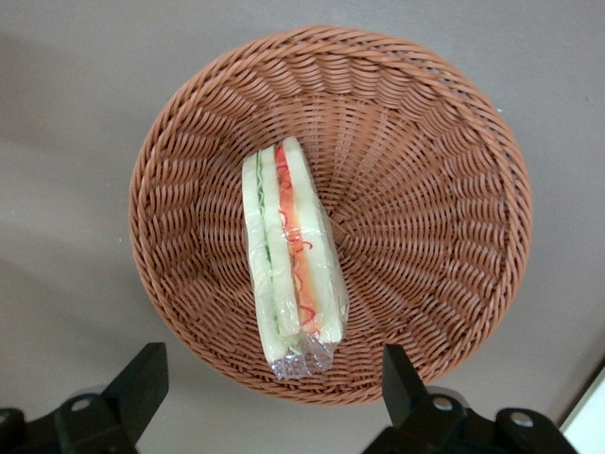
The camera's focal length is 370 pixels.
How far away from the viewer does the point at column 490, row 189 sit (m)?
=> 0.256m
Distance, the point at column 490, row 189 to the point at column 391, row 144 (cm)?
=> 7.7cm
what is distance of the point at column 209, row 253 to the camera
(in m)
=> 0.326m
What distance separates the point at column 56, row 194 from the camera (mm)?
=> 333mm
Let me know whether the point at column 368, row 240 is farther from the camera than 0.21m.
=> yes
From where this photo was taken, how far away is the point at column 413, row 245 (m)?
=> 0.302m
